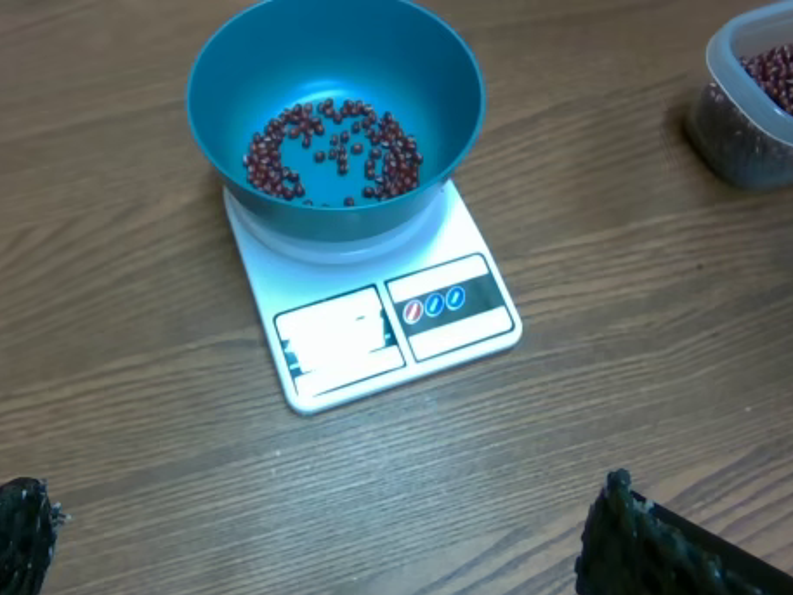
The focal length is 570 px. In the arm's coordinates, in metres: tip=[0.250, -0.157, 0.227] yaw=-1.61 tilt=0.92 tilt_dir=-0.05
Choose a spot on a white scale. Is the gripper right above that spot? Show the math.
White scale: at (386, 306)
Spot straight below the gripper: (319, 567)
Gap right in the picture ≈ 0.038 m
Gap up in the picture ≈ 0.148 m
Picture right, in the arm's axes = (cos(yaw), sin(yaw)) = (cos(-1.61), sin(-1.61)) = (-0.039, -0.999)
Picture up, in the arm's axes = (-sin(yaw), cos(yaw)) = (0.999, -0.039)
Move = gap right × picture right + gap up × picture up = 0.038 × (-0.039, -0.999) + 0.148 × (0.999, -0.039) = (0.146, -0.044) m
Target = tip + move = (0.250, -0.157) + (0.146, -0.044) = (0.396, -0.201) m
Distance to move = √(0.146² + (-0.044)²) = 0.152 m
Lined up (within 0.02 m)? 0.152 ≥ 0.02, so no
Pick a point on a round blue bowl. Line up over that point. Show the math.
Round blue bowl: at (304, 51)
Spot straight below the gripper: (319, 567)
Gap right in the picture ≈ -0.016 m
Gap up in the picture ≈ 0.310 m
Picture right, in the arm's axes = (cos(yaw), sin(yaw)) = (cos(-1.61), sin(-1.61)) = (-0.039, -0.999)
Picture up, in the arm's axes = (-sin(yaw), cos(yaw)) = (0.999, -0.039)
Move = gap right × picture right + gap up × picture up = -0.016 × (-0.039, -0.999) + 0.310 × (0.999, -0.039) = (0.310, 0.004) m
Target = tip + move = (0.250, -0.157) + (0.310, 0.004) = (0.560, -0.153) m
Distance to move = √(0.310² + 0.004²) = 0.310 m
Lined up before the move (within 0.02 m)? 0.310 ≥ 0.02, so no
